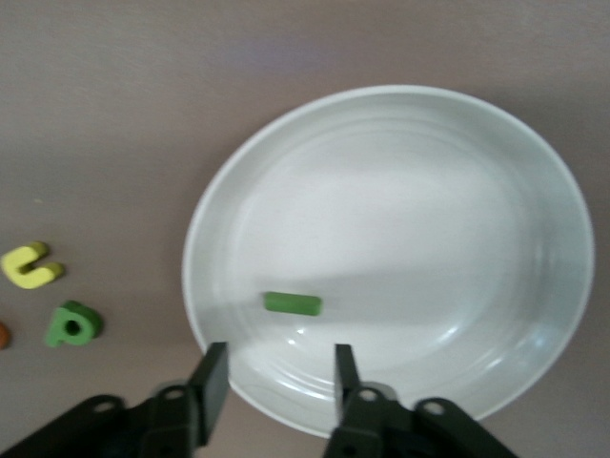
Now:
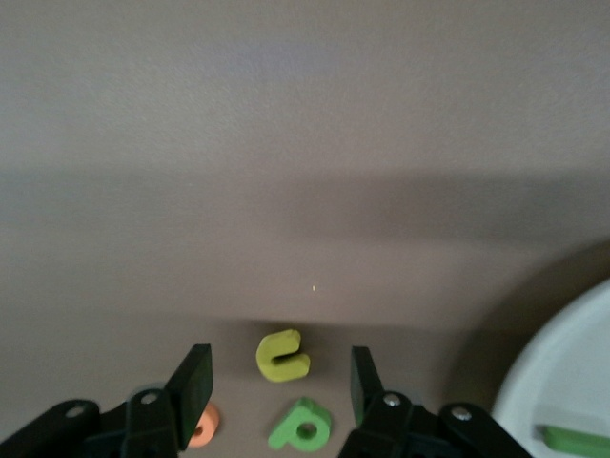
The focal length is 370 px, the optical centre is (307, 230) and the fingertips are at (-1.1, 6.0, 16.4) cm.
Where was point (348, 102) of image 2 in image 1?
out of view
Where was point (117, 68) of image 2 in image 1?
out of view
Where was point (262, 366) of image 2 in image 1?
[12, 277]
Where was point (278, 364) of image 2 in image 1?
[26, 273]
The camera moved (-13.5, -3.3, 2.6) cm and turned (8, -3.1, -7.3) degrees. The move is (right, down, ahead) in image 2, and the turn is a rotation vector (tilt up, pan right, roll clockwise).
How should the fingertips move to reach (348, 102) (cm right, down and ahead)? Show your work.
Match in image 1: out of view, so can't triangulate
Depth by eye ≈ 15.9 cm
Right of the camera = (x - centre x) × depth / focal length = (348 - 307) × 15.9 / 370 = 1.8 cm
Down from the camera = (y - centre y) × depth / focal length = (102 - 230) × 15.9 / 370 = -5.5 cm
Offset = (right, down, depth) - fingertips = (1.8, -5.5, 15.9) - (-1.1, 6.0, 16.4) = (2.9, -11.5, -0.5) cm
Between the fingers? no
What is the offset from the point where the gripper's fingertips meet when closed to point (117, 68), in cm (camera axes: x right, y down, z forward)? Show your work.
Match in image 1: out of view, so can't triangulate
Depth by eye ≈ 16.7 cm
Right of the camera ≈ -8.7 cm
Down from the camera ≈ -7.4 cm
Offset = (right, down, depth) - fingertips = (-8.7, -7.4, 16.7) - (-1.1, 6.0, 16.4) = (-7.6, -13.4, 0.3) cm
Between the fingers? no
